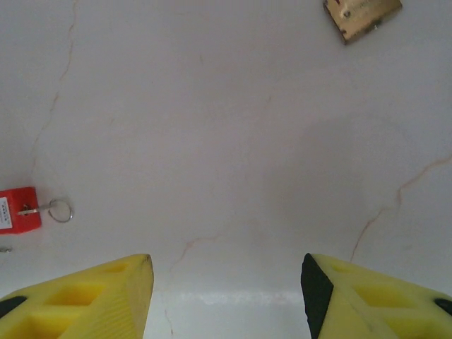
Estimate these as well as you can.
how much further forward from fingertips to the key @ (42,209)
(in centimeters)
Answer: 13.2 centimeters
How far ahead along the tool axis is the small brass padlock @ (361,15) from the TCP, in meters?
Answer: 0.096 meters
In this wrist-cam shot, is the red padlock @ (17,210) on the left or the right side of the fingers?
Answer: left
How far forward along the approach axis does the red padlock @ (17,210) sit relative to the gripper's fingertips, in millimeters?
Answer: 123 millimeters
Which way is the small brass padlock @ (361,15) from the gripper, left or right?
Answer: right
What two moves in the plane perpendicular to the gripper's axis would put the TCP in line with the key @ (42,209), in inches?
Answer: left by 6.5 inches / down by 2.7 inches
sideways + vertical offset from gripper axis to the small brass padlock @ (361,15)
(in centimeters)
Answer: right by 6.9 centimeters / up by 7.9 centimeters
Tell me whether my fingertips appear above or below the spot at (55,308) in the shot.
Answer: above
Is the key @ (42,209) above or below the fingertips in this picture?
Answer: above
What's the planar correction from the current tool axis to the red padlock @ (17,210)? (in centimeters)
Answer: left by 17.9 centimeters / down by 6.4 centimeters
